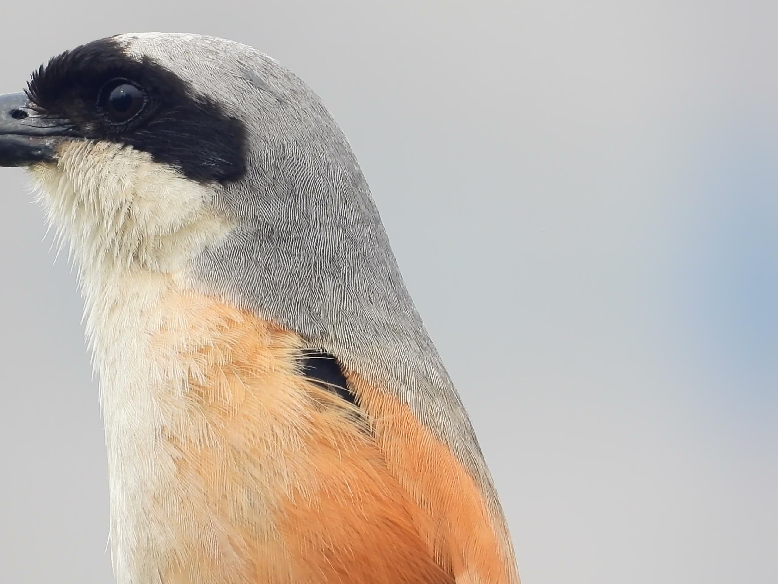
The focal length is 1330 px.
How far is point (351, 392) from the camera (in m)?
0.183
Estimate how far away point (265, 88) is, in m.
0.197
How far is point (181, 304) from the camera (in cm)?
18.7
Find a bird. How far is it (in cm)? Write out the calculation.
Position in the image: (244, 327)
Edges: (80, 45), (391, 583)
Size in the image = √((391 − 80)² + (583 − 45)²) = 621 px
True size ≈ 8.8 cm
Distance = focal length × true size ÷ size in the image = 1330 × 8.8 ÷ 621 = 18.8 cm
